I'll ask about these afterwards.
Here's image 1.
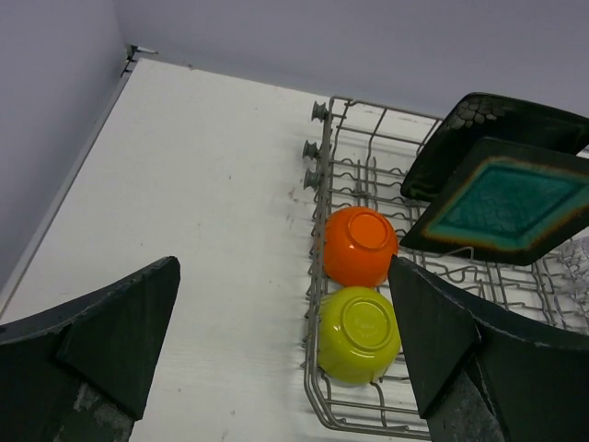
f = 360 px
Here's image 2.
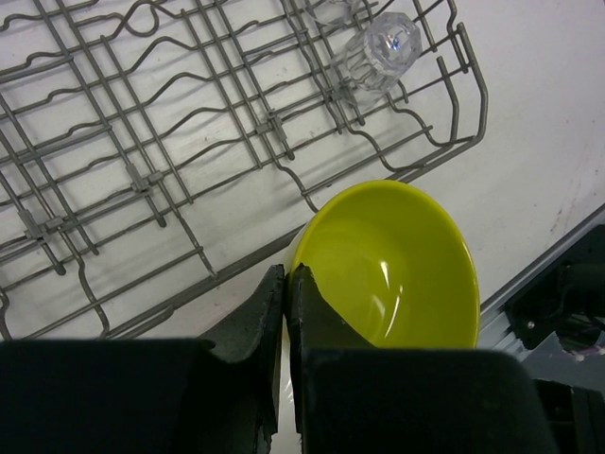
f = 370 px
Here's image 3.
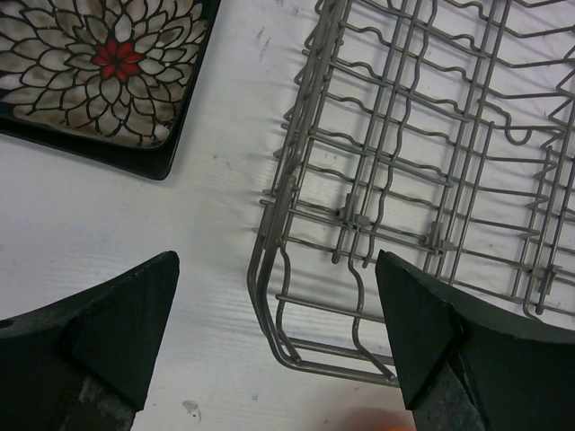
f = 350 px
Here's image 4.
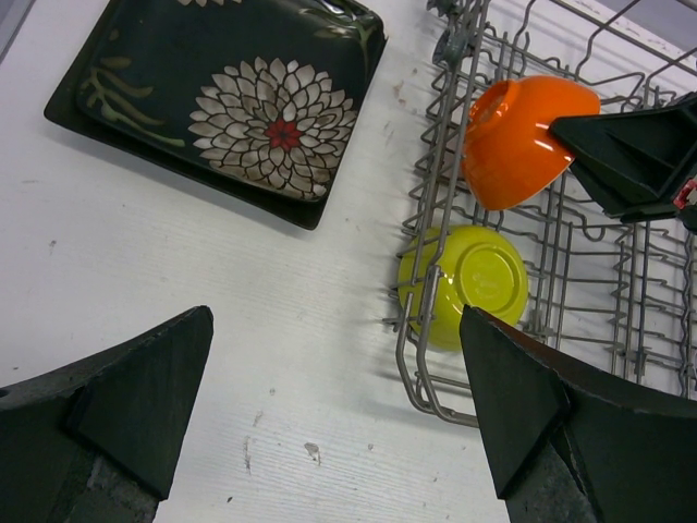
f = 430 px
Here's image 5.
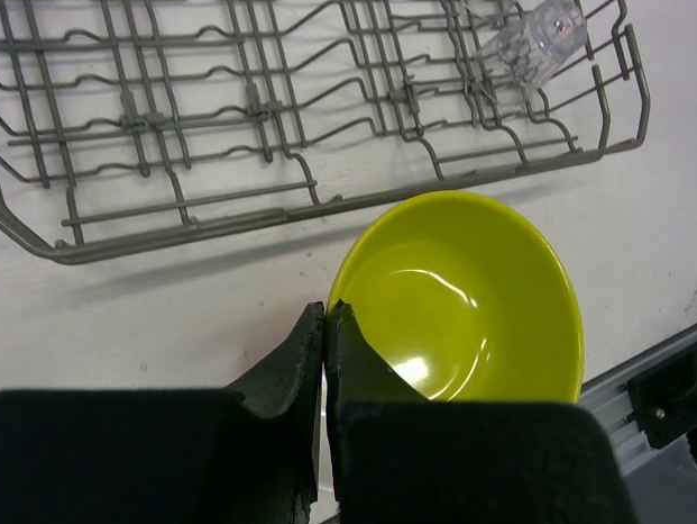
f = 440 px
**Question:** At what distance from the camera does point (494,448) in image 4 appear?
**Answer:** ~11.2 centimetres

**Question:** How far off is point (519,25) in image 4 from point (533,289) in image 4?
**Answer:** ~29.2 centimetres

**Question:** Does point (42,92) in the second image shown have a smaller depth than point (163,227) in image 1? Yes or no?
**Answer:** yes

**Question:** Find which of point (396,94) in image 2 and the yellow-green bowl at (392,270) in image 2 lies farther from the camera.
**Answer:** point (396,94) in image 2

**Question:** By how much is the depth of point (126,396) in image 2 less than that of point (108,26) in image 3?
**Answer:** 19.2 centimetres

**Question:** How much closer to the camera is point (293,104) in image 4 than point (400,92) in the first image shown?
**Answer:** 32.1 centimetres

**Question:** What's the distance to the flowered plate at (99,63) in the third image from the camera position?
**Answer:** ~22.5 centimetres

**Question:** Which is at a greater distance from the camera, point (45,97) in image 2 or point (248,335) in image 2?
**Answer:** point (45,97) in image 2

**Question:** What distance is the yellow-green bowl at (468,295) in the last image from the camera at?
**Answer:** ~20.8 centimetres

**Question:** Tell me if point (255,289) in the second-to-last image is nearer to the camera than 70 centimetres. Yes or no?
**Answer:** yes

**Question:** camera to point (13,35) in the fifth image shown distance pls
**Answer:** ~27.3 centimetres

